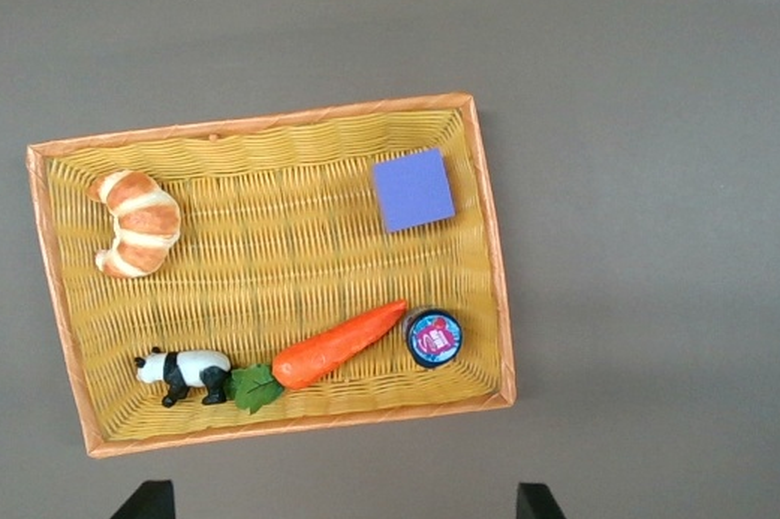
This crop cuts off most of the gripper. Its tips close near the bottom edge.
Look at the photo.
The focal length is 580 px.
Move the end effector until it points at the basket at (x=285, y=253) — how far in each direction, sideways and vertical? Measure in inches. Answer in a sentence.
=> Shift it 3.4 in to the left and 2.8 in up.
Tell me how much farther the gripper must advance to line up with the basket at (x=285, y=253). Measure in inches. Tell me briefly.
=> Estimated 16.2 in.
